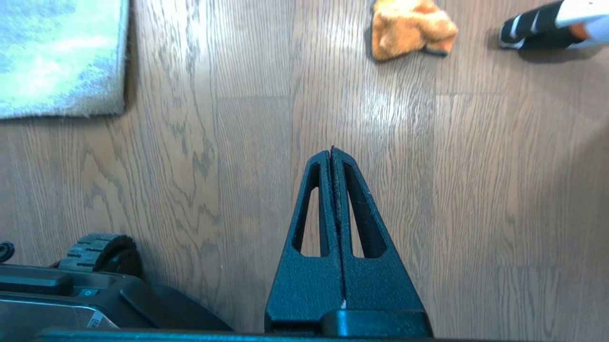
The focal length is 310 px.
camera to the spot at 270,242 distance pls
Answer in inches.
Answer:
21.7 inches.
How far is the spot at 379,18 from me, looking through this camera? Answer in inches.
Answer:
18.4 inches.
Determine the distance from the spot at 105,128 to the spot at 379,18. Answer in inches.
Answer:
19.7 inches.
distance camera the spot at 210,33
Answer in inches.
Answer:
20.3 inches.
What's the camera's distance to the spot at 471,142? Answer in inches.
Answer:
21.0 inches.
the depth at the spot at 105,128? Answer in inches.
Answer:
21.2 inches.
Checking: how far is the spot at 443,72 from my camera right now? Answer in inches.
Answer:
20.4 inches.
